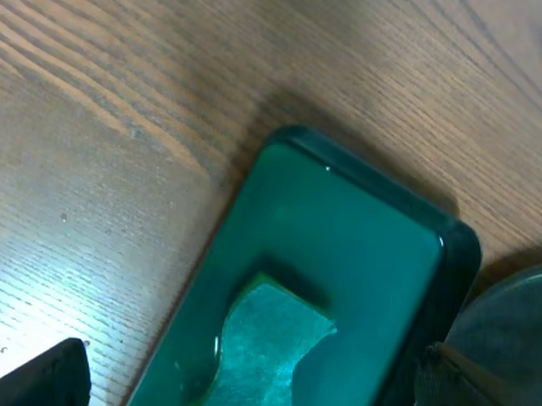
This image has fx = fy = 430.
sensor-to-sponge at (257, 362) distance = 283 millimeters.
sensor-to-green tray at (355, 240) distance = 330 millimeters.
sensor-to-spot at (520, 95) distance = 373 millimeters.
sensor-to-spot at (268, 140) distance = 308 millimeters.
